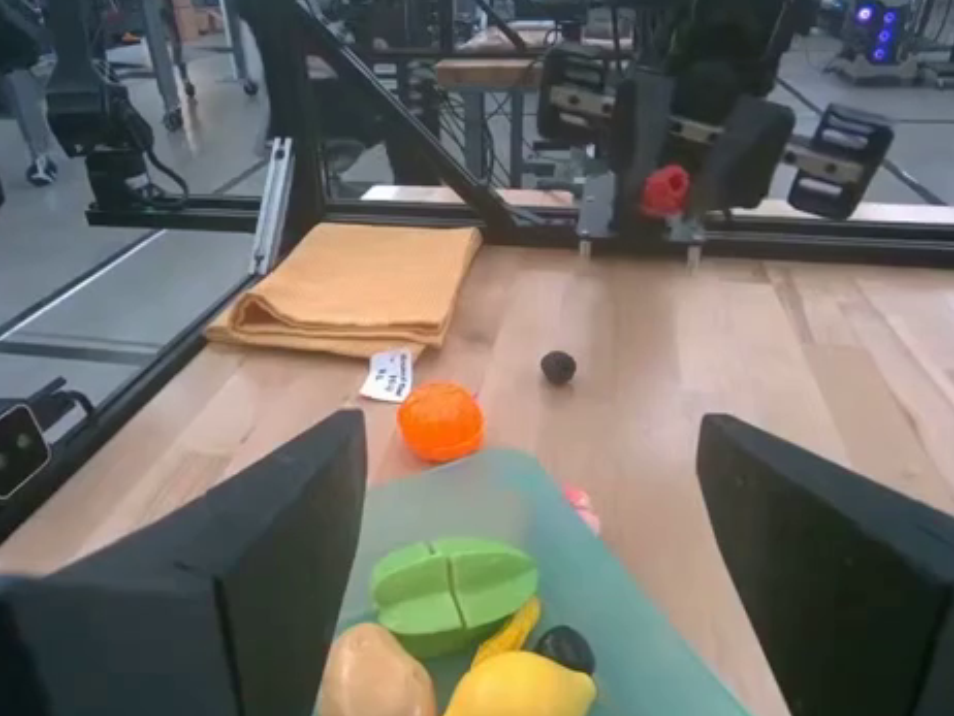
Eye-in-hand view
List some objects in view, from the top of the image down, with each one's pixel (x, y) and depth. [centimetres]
1. folded orange cloth: [345, 289], 57.1 cm
2. small black ball: [558, 368], 47.3 cm
3. white paper tag: [389, 378], 48.1 cm
4. orange toy fruit: [440, 421], 40.0 cm
5. green toy vegetable: [440, 597], 28.4 cm
6. yellow toy fruit: [513, 636], 28.2 cm
7. small black ball: [564, 644], 27.5 cm

